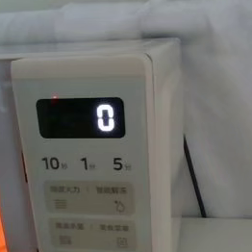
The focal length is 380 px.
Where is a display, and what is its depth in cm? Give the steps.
Position in the image: (80, 116)
Edge pixels: (38, 119), (124, 117)
Size in pixels = sqrt((124 - 38)**2 + (119 - 117)**2) = 86 px
Physical size ~ 5.2 cm
Depth = focal length * physical size / size in pixels = 380 * 5.2 / 86 = 23.0 cm
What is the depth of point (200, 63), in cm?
47.3
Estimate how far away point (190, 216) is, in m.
0.559
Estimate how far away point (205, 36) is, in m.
0.457
